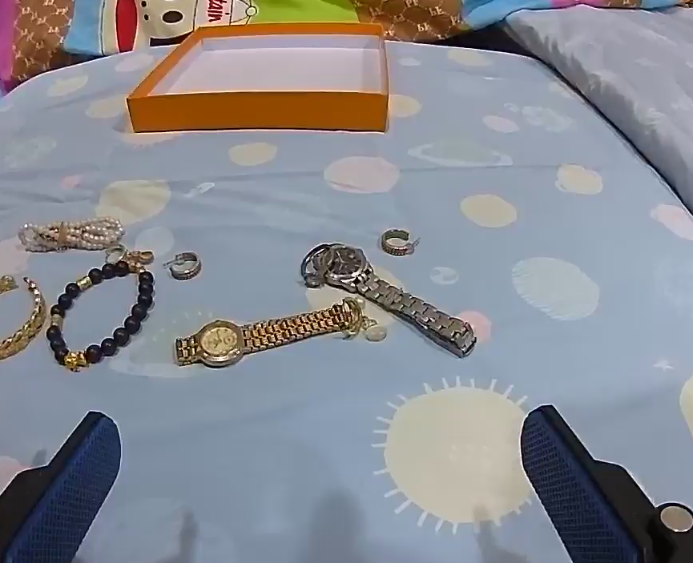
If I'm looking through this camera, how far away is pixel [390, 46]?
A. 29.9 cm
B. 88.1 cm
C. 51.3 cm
C
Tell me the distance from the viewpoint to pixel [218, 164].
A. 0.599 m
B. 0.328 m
B
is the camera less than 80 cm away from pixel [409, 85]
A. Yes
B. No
A
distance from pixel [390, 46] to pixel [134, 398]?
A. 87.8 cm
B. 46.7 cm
B
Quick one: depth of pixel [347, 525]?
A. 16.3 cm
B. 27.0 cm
A
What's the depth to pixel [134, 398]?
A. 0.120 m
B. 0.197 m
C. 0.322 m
B
